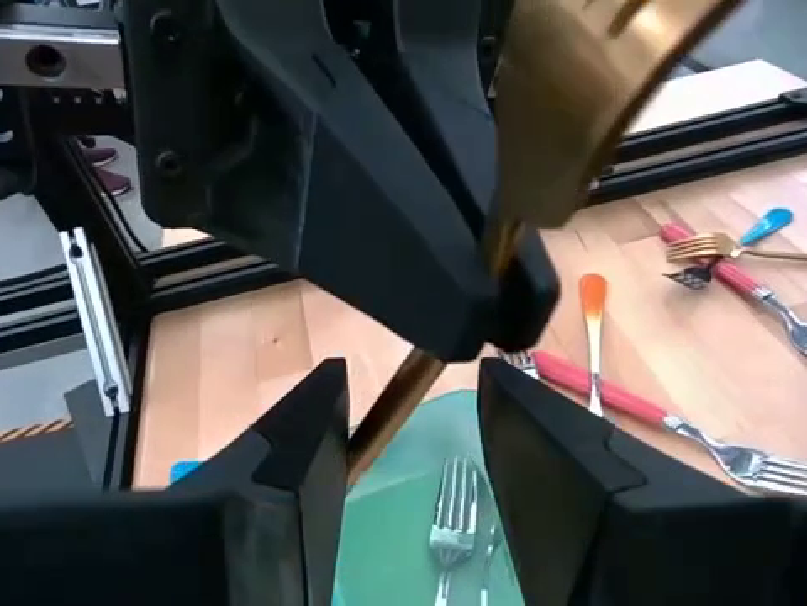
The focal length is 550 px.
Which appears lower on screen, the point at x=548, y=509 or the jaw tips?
The point at x=548, y=509.
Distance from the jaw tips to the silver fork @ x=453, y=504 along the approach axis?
Approx. 17.6cm.
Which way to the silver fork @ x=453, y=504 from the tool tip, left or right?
Right.
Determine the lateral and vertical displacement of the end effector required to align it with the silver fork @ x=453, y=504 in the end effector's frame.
4.8cm to the right; 17.9cm down.
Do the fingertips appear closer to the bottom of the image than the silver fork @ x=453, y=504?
No.
